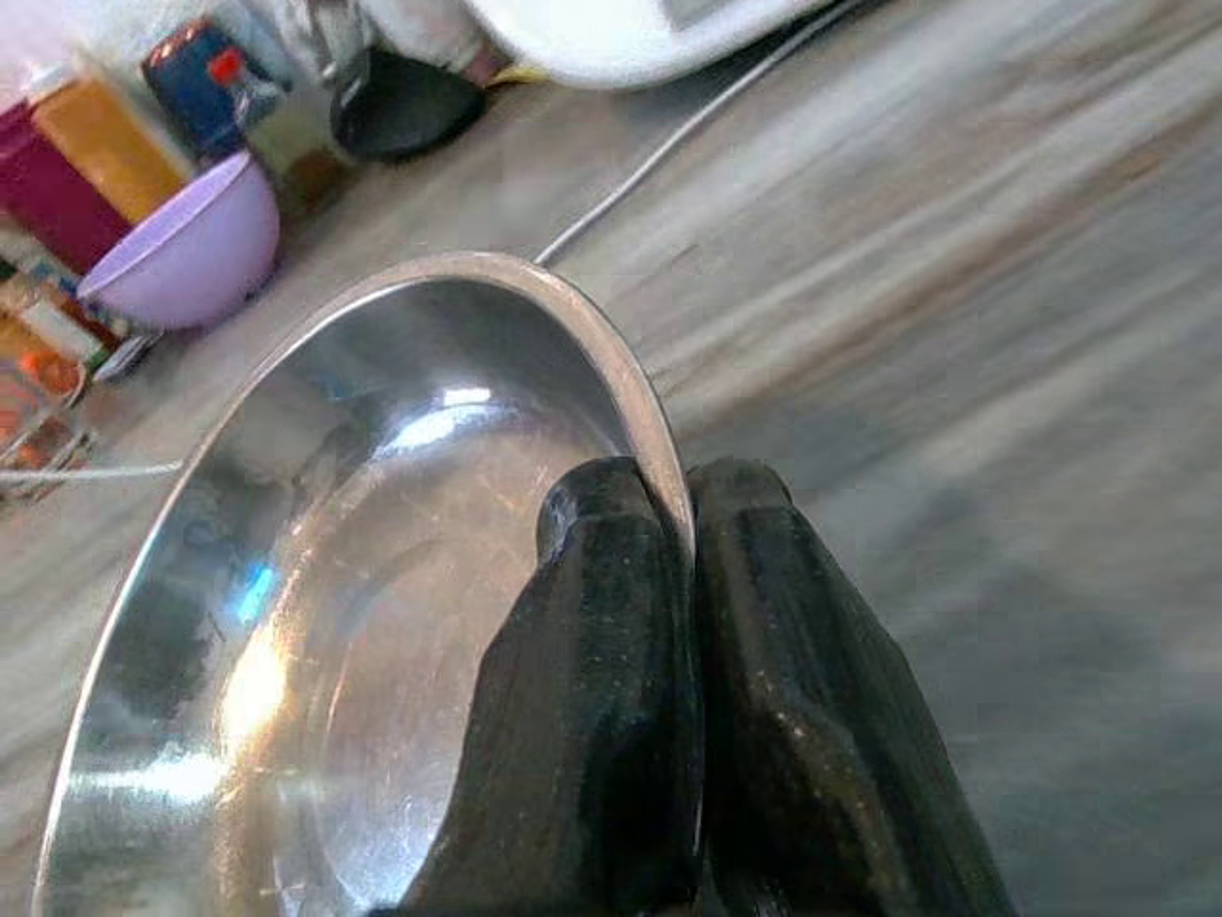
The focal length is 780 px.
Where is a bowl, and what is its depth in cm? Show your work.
Position in the image: (188, 266)
Opposite edges: (127, 315), (274, 197)
Size in the image = sqrt((274 - 127)^2 + (315 - 197)^2) = 189 px
Real size ≈ 11.3 cm
Distance = focal length * real size / size in the image = 780 * 11.3 / 189 = 46.6 cm
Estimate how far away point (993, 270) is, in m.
0.155
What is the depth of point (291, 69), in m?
0.509
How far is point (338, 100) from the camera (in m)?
0.493
